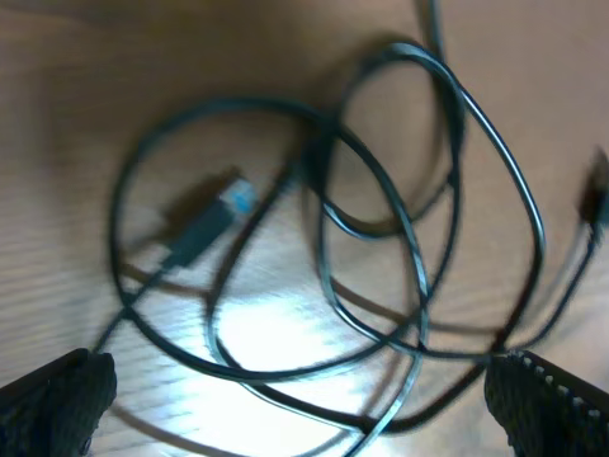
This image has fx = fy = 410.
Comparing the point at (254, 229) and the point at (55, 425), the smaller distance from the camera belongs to the point at (55, 425).
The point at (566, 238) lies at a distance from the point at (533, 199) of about 3.2 centimetres.
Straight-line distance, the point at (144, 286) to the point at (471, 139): 15.8 centimetres.
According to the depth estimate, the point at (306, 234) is 17.9 centimetres from the camera.
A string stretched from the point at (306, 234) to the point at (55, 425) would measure 12.1 centimetres.
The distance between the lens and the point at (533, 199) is 20.4 centimetres.
